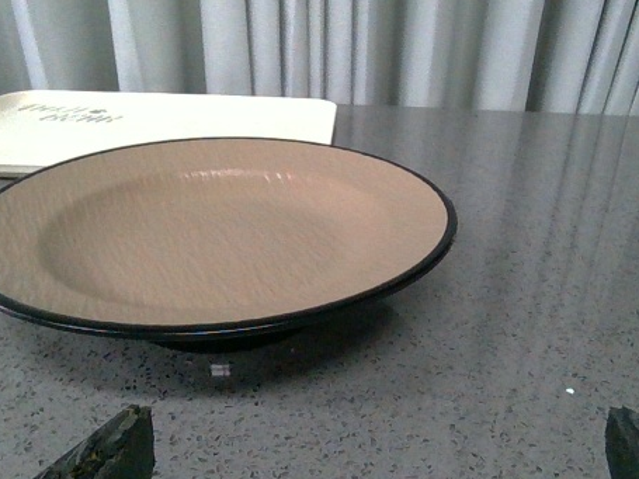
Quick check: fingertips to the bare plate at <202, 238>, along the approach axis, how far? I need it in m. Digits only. 0.199
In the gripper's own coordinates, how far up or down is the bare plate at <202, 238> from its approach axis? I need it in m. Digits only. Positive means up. -0.053
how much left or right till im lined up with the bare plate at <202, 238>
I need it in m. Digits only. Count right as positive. -0.072
